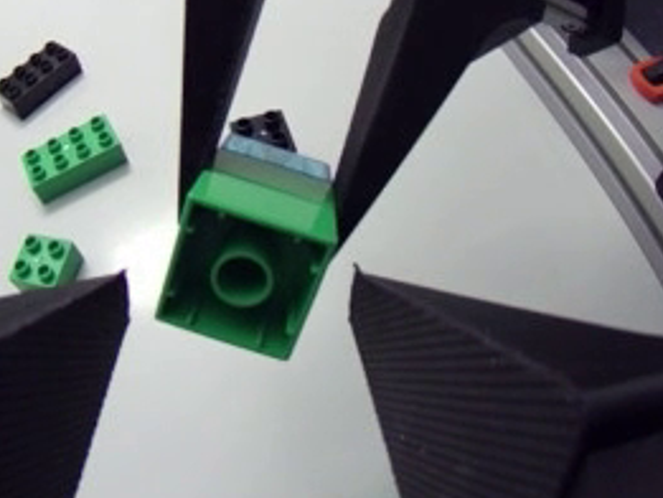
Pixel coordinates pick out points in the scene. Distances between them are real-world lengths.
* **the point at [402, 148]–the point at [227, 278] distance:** 4.8 cm
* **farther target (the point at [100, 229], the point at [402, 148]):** The point at [100, 229]
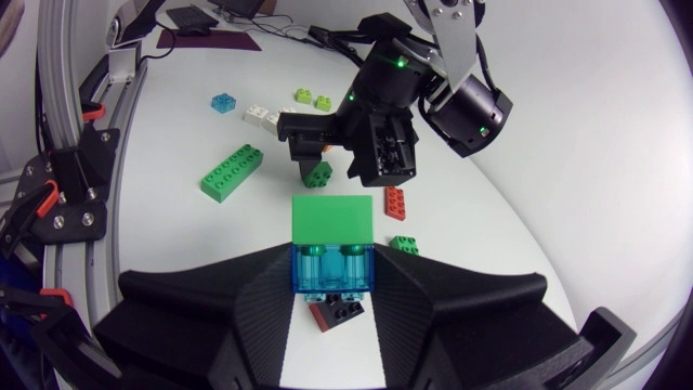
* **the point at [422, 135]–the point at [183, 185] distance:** 61.8 cm
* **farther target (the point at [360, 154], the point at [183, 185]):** The point at [183, 185]
